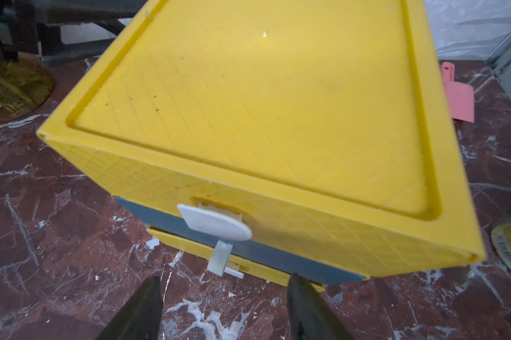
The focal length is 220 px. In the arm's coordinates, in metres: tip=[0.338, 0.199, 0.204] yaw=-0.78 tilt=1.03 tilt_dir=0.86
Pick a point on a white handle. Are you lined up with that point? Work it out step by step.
White handle: at (214, 223)
Going straight down, the gripper lands at: (241, 301)
Error right in the image ≈ -0.006 m
Error up in the image ≈ 0.026 m
Image right, in the arm's axes = (cos(yaw), sin(yaw)) = (cos(-0.78), sin(-0.78)) = (0.711, -0.703)
Image up, in the arm's axes = (-sin(yaw), cos(yaw)) = (0.703, 0.711)
Move = error right × image right + error up × image up = -0.006 × (0.711, -0.703) + 0.026 × (0.703, 0.711) = (0.014, 0.023) m
Target = tip + move = (0.338, 0.199) + (0.014, 0.023) = (0.352, 0.222) m
Distance to move = √(0.014² + 0.023²) = 0.027 m
Lined up (within 0.02 m)? 0.027 ≥ 0.02, so no
